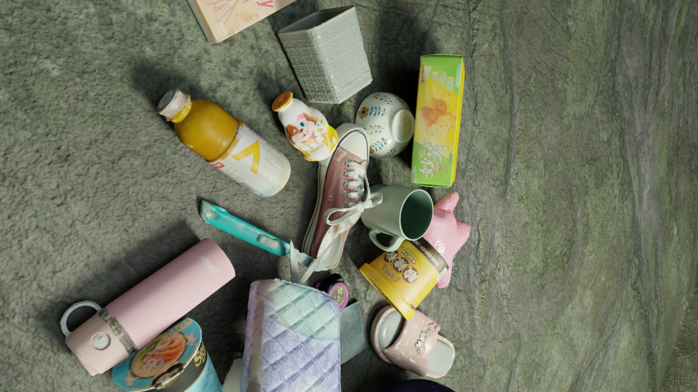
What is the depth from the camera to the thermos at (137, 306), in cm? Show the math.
Edges: (70, 350), (220, 248)
Actual size parallel to the image plane ~ 22.3 cm
Size in pixels = sqrt((220 - 70)**2 + (350 - 248)**2) = 181 px
Focal length ~ 500 px
Depth = focal length * actual size / size in pixels = 500 * 22.3 / 181 = 61.6 cm
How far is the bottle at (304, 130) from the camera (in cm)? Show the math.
Edges: (275, 98), (331, 153)
Actual size parallel to the image plane ~ 11.4 cm
Size in pixels = sqrt((331 - 275)**2 + (153 - 98)**2) = 78 px
Depth = focal length * actual size / size in pixels = 500 * 11.4 / 78 = 73.1 cm
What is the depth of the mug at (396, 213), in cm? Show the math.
Edges: (360, 218), (432, 218)
Actual size parallel to the image plane ~ 12.0 cm
Size in pixels = 432 - 360 = 72 px
Depth = focal length * actual size / size in pixels = 500 * 12.0 / 72 = 83.3 cm
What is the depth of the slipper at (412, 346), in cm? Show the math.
Edges: (372, 325), (454, 358)
Actual size parallel to the image plane ~ 17.4 cm
Size in pixels = sqrt((454 - 372)**2 + (358 - 325)**2) = 88 px
Depth = focal length * actual size / size in pixels = 500 * 17.4 / 88 = 98.9 cm
